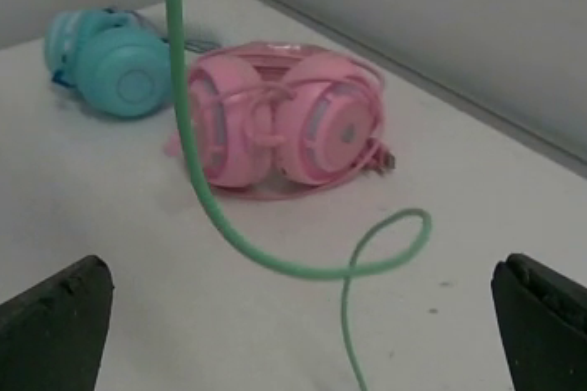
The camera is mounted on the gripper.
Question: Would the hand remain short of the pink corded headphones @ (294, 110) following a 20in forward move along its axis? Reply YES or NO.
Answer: NO

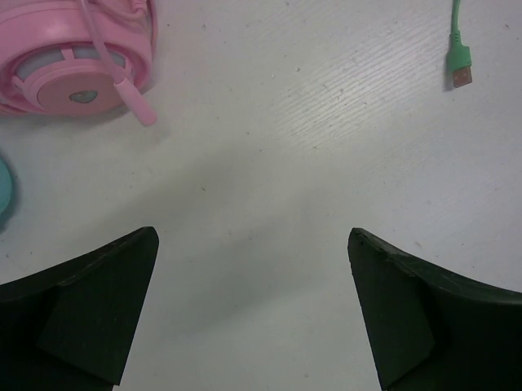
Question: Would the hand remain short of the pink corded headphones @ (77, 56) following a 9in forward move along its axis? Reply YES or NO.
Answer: NO

